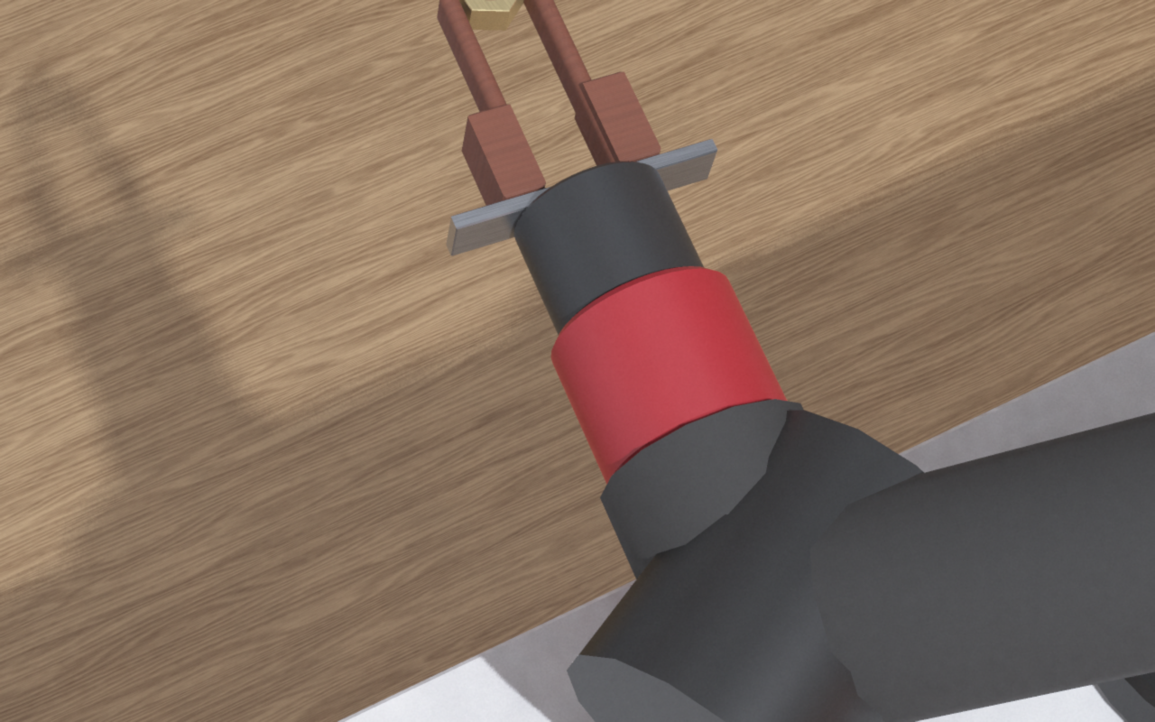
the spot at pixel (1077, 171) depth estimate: 215 centimetres
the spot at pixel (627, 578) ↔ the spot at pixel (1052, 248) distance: 46 centimetres
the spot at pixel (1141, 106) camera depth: 218 centimetres
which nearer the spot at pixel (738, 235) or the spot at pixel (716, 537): The spot at pixel (716, 537)
